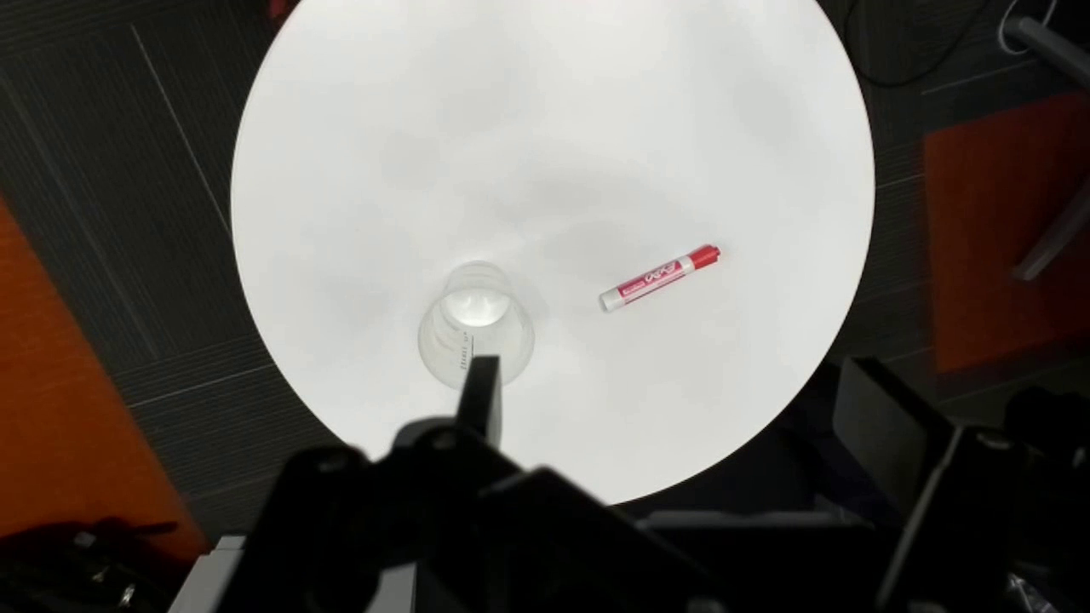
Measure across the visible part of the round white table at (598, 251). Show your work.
Actual span: about 59.4 cm
Edges: (234, 251), (866, 251)
Apparent span = 866 - 234 = 632 px
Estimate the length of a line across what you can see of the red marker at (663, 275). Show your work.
Actual span: about 12.0 cm
Edges: (601, 304), (718, 250)
Apparent span = sqrt((718 - 601)^2 + (304 - 250)^2) = 129 px
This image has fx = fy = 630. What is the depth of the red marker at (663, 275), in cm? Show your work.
Depth = focal length * actual span / apparent span = 630 * 12.0 / 129 = 58.6 cm
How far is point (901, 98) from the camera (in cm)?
130.5
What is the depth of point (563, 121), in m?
0.544
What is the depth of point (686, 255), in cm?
58.6
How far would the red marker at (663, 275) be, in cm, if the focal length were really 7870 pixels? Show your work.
Depth = focal length * actual span / apparent span = 7870 * 12.0 / 129 = 732.1 cm
